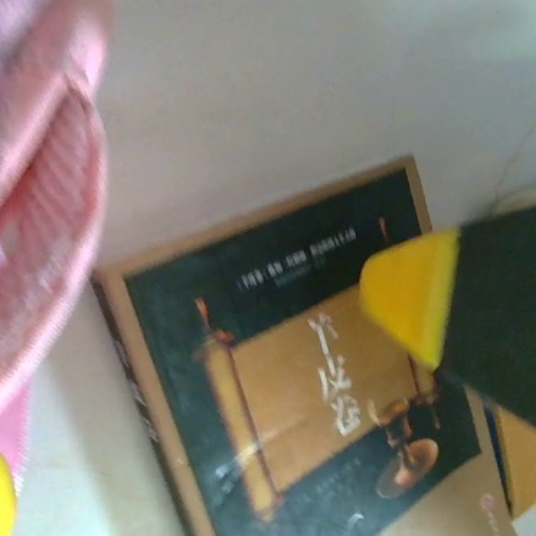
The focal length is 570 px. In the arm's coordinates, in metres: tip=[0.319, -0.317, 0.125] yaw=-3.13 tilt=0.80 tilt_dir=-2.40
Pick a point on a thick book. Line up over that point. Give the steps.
Thick book: pixel (333, 476)
Spot straight below the gripper: (72, 394)
Offset right in the image ≈ 0.098 m
Offset up in the image ≈ -0.040 m
Image right, in the arm's axes = (cos(yaw), sin(yaw)) = (cos(-3.13), sin(-3.13)) = (-1.000, -0.012)
Image up, in the arm's axes = (-sin(yaw), cos(yaw)) = (0.012, -1.000)
Move = offset right × image right + offset up × image up = 0.098 × (-1.000, -0.012) + (-0.040) × (0.012, -1.000) = (-0.098, 0.039) m
Target = tip + move = (0.319, -0.317) + (-0.098, 0.039) = (0.221, -0.278) m
Distance to move = √((-0.098)² + 0.039²) = 0.105 m
Already lined up (within 0.02 m)? 0.105 ≥ 0.02, so no
